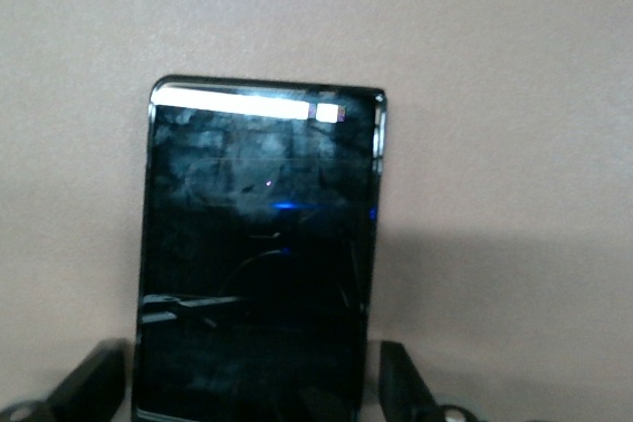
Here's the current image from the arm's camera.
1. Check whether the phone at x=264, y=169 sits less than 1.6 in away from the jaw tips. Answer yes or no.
no
